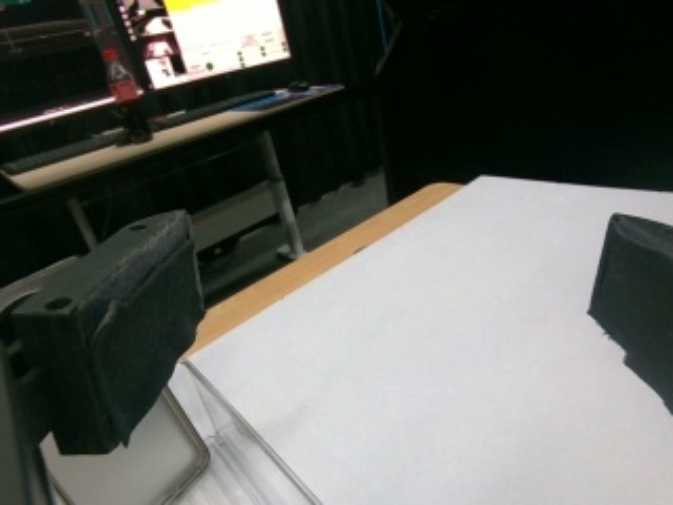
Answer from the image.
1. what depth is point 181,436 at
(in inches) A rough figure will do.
12
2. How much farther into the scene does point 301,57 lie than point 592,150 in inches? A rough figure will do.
47
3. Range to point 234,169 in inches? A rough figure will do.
86
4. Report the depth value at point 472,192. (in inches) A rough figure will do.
26
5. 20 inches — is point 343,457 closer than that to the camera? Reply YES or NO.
YES
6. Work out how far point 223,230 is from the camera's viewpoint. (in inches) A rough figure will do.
75
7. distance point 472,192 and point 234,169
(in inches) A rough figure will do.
66
